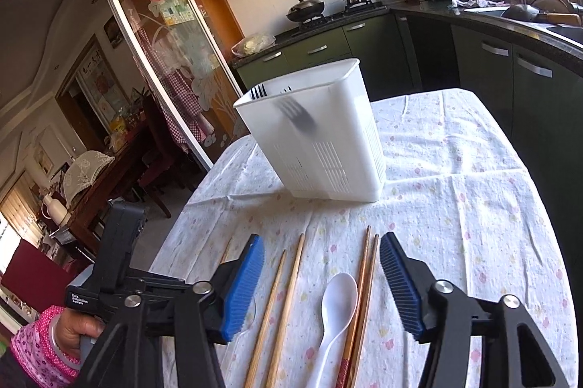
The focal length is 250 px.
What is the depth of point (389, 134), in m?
0.385
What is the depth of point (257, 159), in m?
0.496
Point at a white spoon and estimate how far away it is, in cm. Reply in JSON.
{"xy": [340, 297], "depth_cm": 21.6}
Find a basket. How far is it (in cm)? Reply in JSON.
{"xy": [311, 120], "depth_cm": 23.5}
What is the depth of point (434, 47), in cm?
103.5
